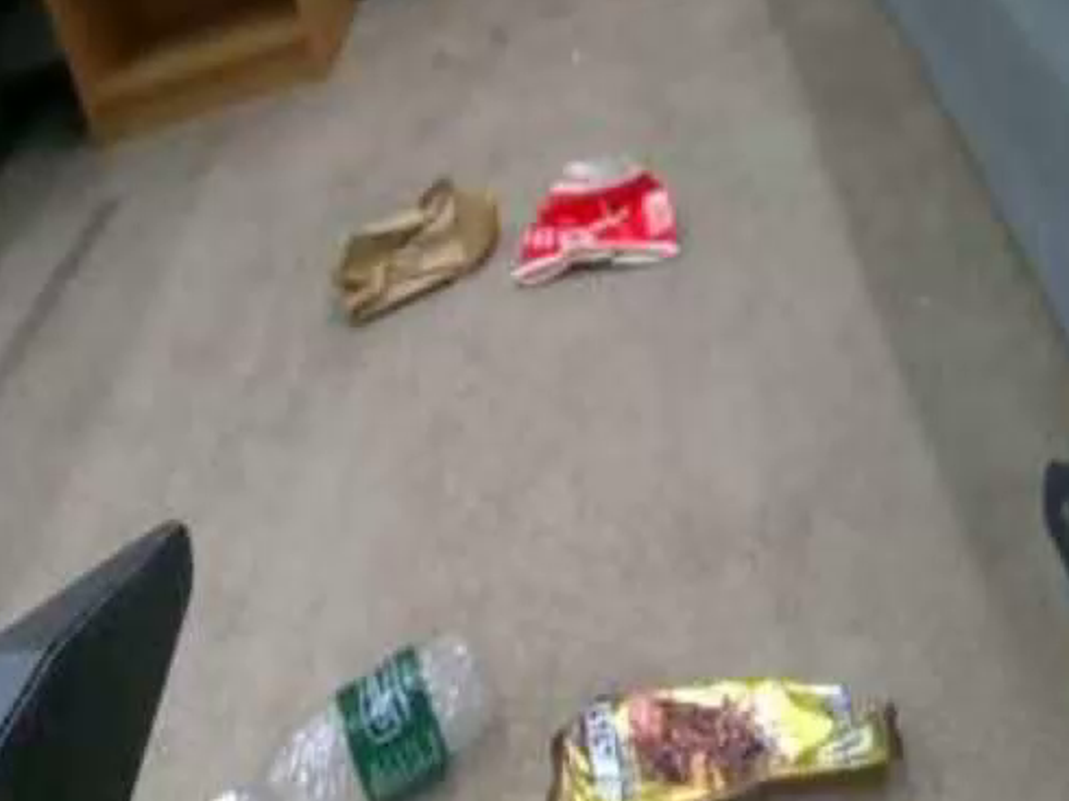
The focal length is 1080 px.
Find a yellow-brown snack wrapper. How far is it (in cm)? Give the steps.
Location: (642, 760)
Edge pixels: (556, 775), (893, 718)
Apparent span = sqrt((893 - 556)^2 + (775 - 718)^2) = 342 px
Physical span ≈ 19.7 cm
Distance from the camera = focal length * physical span / apparent span = 1080 * 19.7 / 342 = 62.2 cm
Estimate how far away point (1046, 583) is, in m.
0.66
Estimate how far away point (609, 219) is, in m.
1.09
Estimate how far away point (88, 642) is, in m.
0.10
